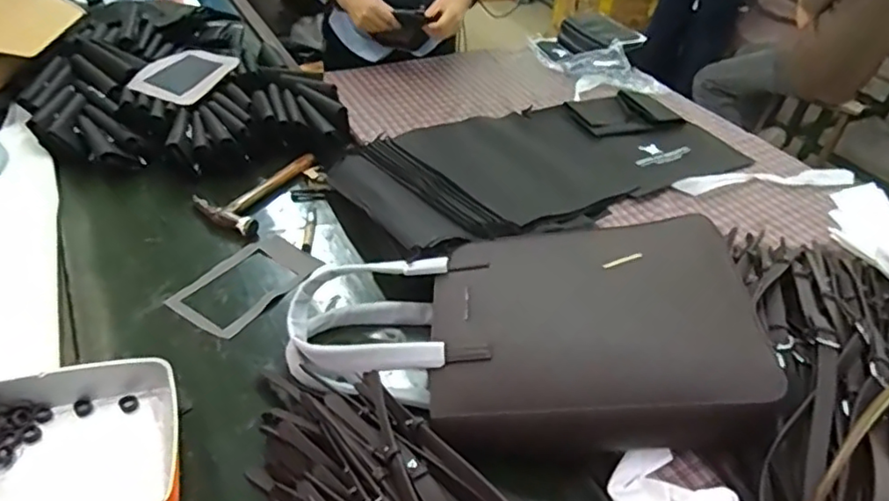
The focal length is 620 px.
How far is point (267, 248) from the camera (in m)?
0.91
